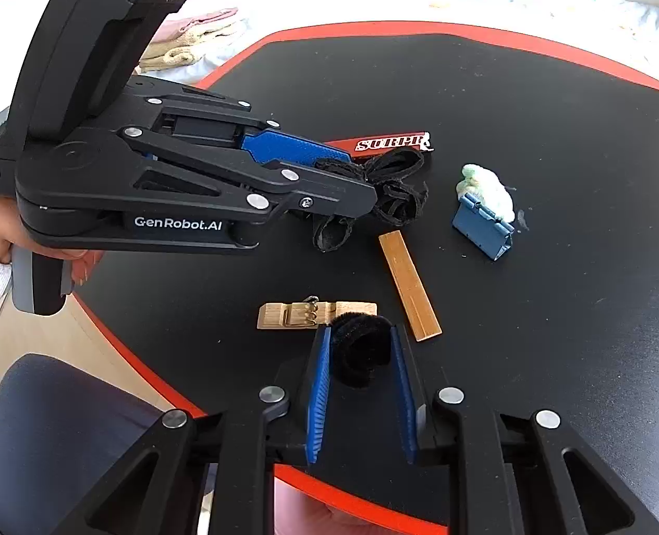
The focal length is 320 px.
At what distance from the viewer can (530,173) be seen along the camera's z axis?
6.57 inches

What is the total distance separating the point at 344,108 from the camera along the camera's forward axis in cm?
24.7

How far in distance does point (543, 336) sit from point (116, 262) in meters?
0.289

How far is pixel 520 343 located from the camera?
121 millimetres

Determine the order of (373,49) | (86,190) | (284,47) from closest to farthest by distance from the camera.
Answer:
1. (86,190)
2. (373,49)
3. (284,47)

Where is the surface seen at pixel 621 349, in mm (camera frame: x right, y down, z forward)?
(136, 41, 101)

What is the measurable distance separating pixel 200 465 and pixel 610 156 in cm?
28.6

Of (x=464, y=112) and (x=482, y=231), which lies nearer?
(x=482, y=231)

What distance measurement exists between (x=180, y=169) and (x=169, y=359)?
119 millimetres

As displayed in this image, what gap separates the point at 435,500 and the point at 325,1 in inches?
44.80

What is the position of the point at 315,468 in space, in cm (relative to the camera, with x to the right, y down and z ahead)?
(-0.7, 8.5, 11.6)

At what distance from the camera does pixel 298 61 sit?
338 mm

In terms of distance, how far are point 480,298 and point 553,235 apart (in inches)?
2.37

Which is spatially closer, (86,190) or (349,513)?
(86,190)

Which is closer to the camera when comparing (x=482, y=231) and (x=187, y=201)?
(x=187, y=201)

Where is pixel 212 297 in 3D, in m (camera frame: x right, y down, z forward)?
(-0.067, 0.018, 0.176)

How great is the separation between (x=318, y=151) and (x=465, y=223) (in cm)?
8.3

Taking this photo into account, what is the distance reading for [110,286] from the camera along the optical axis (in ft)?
0.680

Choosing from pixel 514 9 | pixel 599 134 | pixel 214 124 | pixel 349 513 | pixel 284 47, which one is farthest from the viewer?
pixel 514 9

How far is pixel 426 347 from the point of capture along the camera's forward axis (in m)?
0.133

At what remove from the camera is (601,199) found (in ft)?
0.470

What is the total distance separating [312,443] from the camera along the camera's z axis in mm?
71

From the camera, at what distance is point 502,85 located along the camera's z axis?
0.225 metres
